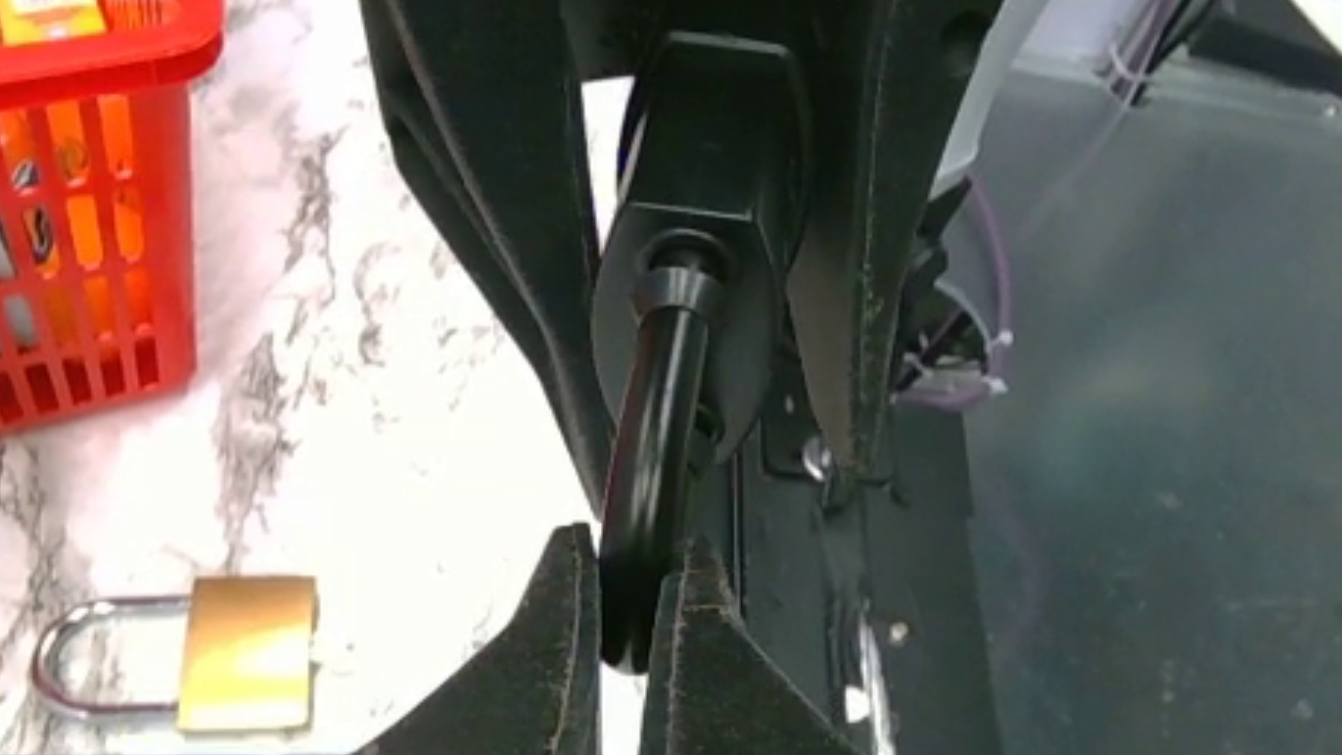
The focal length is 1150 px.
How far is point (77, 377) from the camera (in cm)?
50.0
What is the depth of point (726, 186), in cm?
15.2
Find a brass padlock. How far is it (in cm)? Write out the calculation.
Pixel: (251, 624)
Endpoints: (33, 655), (309, 655)
Span in pixels = 309 - 33 = 276 px
Actual span ≈ 10.9 cm
Depth = focal length × actual span / span in pixels = 1150 × 10.9 / 276 = 45.4 cm
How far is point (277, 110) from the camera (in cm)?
65.8
